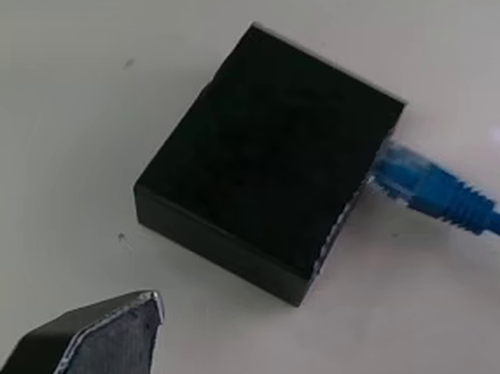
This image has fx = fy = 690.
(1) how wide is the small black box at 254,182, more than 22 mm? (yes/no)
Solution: Yes.
